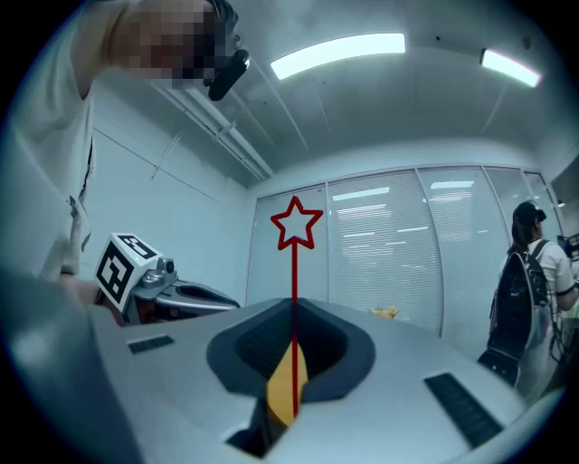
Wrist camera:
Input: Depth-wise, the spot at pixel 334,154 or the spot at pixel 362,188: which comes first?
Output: spot at pixel 362,188
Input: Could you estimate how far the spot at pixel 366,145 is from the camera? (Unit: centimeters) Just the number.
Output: 150
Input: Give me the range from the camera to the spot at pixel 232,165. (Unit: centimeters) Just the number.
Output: 195
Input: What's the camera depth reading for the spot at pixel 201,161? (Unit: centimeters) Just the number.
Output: 148
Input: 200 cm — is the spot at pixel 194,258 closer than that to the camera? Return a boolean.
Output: true
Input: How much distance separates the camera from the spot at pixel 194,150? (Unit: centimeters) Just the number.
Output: 139
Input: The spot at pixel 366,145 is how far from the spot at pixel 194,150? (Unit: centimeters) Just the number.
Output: 224
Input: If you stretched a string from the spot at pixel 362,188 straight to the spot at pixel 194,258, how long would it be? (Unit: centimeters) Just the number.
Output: 198
